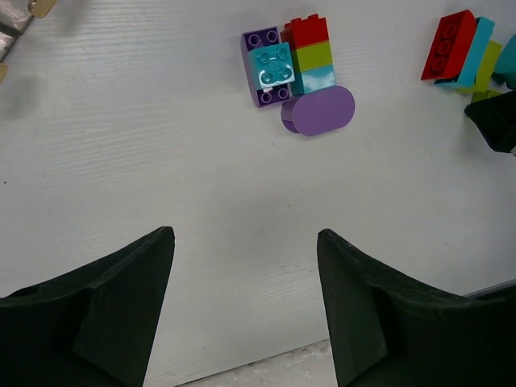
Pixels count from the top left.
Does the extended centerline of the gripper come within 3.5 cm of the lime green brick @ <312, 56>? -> No.
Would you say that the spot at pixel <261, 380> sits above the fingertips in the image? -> No.
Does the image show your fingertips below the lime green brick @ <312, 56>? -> Yes.
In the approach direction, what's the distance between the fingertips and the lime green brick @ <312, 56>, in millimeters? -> Around 183 mm to go.
